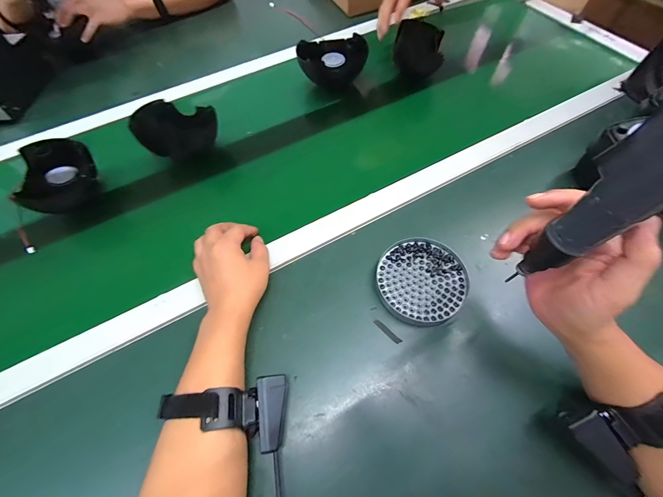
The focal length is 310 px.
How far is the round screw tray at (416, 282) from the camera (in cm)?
39.9
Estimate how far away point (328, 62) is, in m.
0.568
